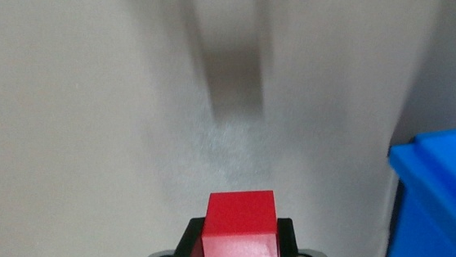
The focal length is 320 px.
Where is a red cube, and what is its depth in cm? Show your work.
Location: (240, 226)
Opposite edges: (203, 243), (276, 238)
Apparent size = sqrt((276 - 203)**2 + (243 - 238)**2) = 73 px
True size ~ 3.4 cm
Distance = focal length * true size / apparent size = 320 * 3.4 / 73 = 14.9 cm
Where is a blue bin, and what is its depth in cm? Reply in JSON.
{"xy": [454, 252], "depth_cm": 20.1}
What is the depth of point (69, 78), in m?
0.198
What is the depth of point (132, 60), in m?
0.198
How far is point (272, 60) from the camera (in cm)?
21.0
